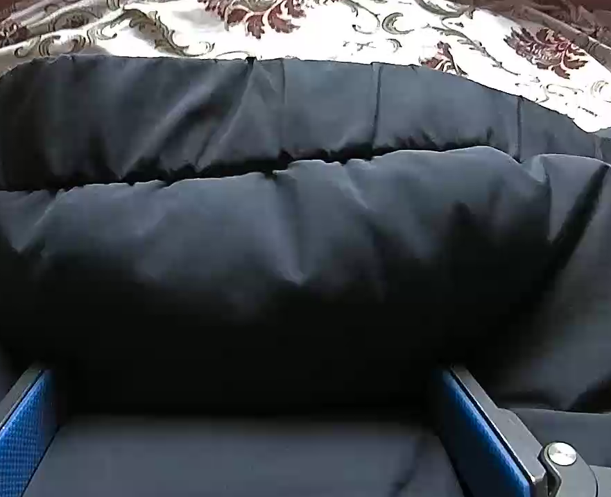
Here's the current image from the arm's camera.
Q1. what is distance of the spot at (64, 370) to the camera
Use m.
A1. 0.094 metres

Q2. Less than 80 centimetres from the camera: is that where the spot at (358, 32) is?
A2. yes

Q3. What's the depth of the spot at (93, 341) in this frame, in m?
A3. 0.089 metres

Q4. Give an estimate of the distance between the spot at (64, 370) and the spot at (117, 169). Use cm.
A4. 5.4 centimetres

